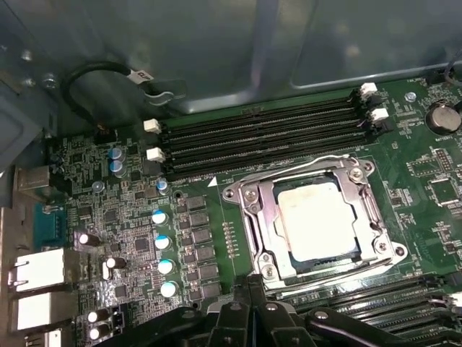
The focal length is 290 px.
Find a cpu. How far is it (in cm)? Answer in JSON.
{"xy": [315, 219], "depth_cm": 17.1}
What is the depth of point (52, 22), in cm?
12.0
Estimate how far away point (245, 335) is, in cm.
8.7
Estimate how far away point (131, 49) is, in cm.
14.5
